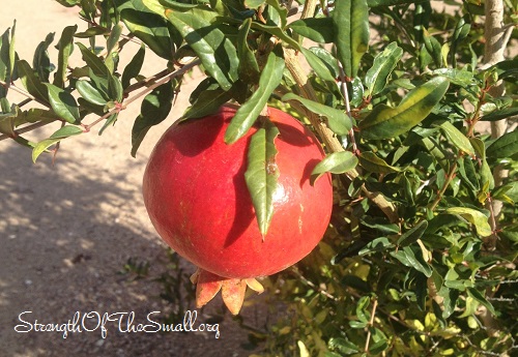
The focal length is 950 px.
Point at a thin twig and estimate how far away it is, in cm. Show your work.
Pixel: (144, 92)
Endpoints: (84, 128), (199, 59)
Apparent size = √((199 − 84)² + (128 − 59)²) = 134 px
Actual size ≈ 6.9 cm
Depth = focal length × actual size ÷ apparent size = 950 × 6.9 ÷ 134 = 48.9 cm
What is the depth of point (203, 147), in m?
0.436
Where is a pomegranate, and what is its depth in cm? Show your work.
Pixel: (226, 207)
Endpoints: (147, 166), (319, 238)
Apparent size = √((319 − 147)² + (238 − 166)²) = 186 px
Actual size ≈ 8.6 cm
Depth = focal length × actual size ÷ apparent size = 950 × 8.6 ÷ 186 = 43.9 cm
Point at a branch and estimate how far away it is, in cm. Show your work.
Pixel: (329, 134)
Endpoints: (284, 53), (392, 220)
Apparent size = √((392 − 284)² + (220 − 53)²) = 199 px
Actual size ≈ 10.0 cm
Depth = focal length × actual size ÷ apparent size = 950 × 10.0 ÷ 199 = 47.7 cm
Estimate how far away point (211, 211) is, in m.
0.427
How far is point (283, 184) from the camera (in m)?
0.429
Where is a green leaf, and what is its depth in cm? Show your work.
Pixel: (262, 173)
Endpoints: (263, 238), (265, 119)
Apparent size = √((265 − 263)² + (238 − 119)²) = 119 px
Actual size ≈ 5.2 cm
Depth = focal length × actual size ÷ apparent size = 950 × 5.2 ÷ 119 = 41.5 cm
